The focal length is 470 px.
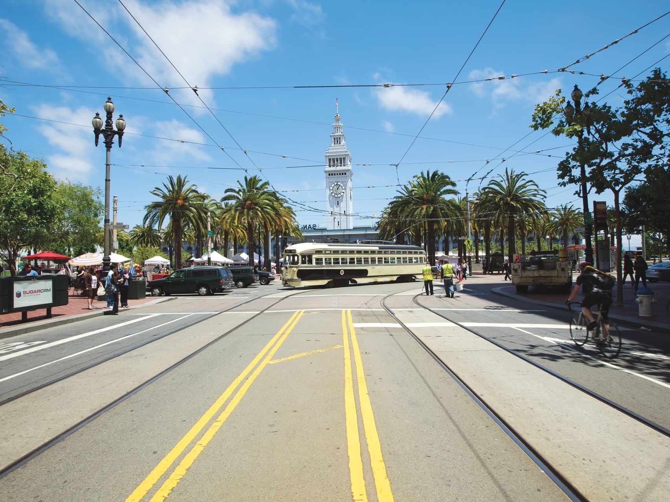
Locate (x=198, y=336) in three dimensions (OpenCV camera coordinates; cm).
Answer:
(-349, 219, 1205)

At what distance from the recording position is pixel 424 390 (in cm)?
657

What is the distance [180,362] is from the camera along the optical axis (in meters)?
8.66

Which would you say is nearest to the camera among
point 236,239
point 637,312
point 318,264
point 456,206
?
point 637,312

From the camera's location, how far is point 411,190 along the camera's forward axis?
4747cm

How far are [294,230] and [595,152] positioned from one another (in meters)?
55.8

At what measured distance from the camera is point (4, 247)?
3981cm

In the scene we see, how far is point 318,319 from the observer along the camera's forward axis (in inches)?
583

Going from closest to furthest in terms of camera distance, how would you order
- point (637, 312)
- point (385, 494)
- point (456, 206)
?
1. point (385, 494)
2. point (637, 312)
3. point (456, 206)

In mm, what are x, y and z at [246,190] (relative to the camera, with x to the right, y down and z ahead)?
(-8476, -5858, 45125)

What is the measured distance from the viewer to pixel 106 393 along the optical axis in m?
6.77

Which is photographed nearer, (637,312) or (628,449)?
(628,449)

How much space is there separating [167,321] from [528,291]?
19567mm

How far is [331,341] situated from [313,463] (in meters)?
6.33

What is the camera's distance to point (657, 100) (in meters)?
13.7

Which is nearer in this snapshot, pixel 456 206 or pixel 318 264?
pixel 318 264

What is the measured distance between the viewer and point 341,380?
707 centimetres

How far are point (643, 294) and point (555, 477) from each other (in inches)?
462

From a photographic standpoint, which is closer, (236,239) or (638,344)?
(638,344)

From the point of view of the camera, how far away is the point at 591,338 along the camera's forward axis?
9.48m

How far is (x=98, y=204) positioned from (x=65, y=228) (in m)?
3.75

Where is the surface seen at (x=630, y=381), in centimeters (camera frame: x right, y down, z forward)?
(444, 196, 706)

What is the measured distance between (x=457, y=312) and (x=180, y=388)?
39.0 feet
